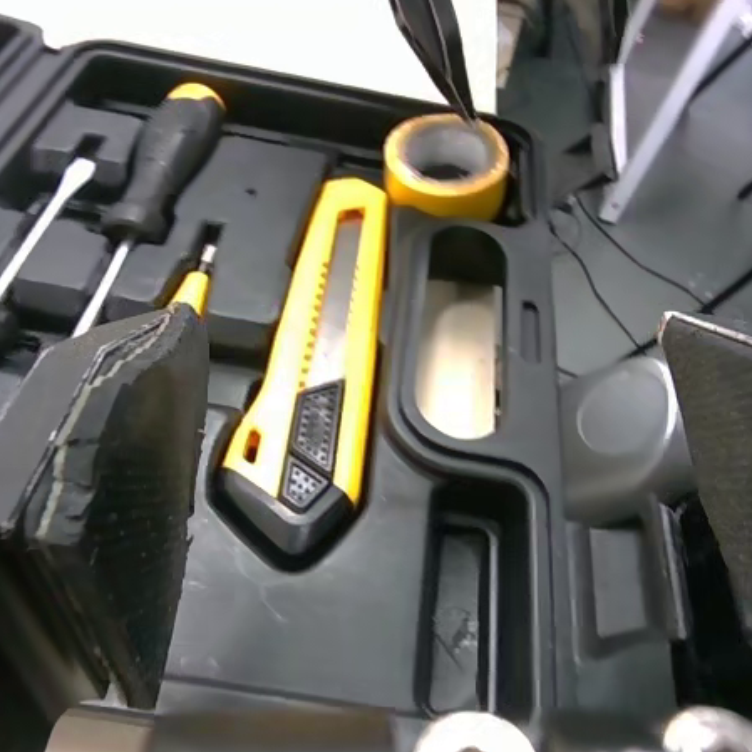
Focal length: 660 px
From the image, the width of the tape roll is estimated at four centimetres.
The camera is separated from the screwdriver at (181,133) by twenty-four centimetres.
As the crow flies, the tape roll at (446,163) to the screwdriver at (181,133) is ten centimetres.
